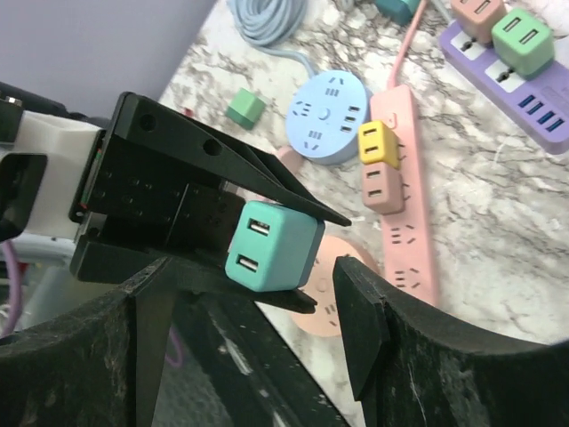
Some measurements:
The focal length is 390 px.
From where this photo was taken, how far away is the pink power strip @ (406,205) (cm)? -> 37.9 centimetres
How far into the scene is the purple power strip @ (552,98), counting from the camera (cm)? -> 32.3 centimetres
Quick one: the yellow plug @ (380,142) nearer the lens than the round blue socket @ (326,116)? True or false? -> true
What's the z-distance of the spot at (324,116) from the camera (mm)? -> 451 millimetres
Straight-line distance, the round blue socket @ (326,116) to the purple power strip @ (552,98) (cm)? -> 21.6 centimetres
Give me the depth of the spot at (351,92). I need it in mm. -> 437 millimetres
